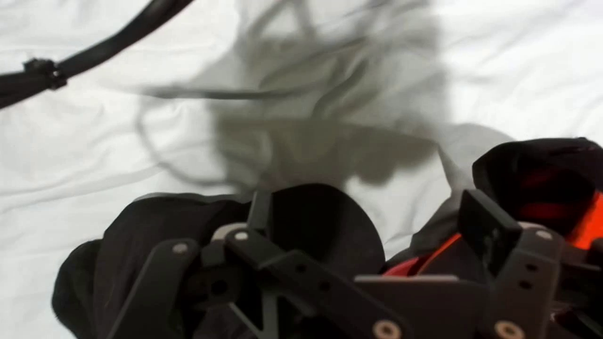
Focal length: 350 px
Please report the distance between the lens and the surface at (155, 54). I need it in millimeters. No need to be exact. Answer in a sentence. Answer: It's 342 mm away.
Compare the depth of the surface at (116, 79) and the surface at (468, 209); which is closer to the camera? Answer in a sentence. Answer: The surface at (468, 209) is the nearer one.
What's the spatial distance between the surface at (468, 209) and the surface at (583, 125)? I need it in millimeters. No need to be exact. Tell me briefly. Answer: About 329 mm apart.
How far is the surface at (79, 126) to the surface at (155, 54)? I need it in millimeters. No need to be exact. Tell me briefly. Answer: Roughly 102 mm in a straight line.
